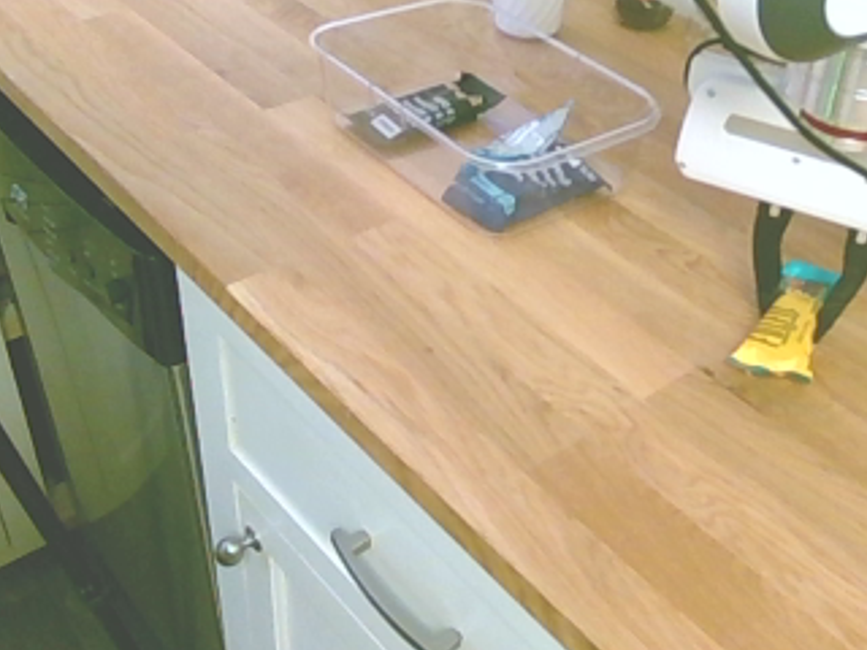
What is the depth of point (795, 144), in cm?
64.2
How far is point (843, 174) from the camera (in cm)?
63.3
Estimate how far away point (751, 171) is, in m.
0.662
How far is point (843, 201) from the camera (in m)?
0.642
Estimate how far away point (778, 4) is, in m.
0.482
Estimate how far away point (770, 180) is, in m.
0.659
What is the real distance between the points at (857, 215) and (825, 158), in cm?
4.1
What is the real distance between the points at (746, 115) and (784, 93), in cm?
2.8
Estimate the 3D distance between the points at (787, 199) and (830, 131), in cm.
6.2
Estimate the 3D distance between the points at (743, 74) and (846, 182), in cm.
9.0
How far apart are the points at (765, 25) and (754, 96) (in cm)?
14.6
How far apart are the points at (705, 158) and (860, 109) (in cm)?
11.6
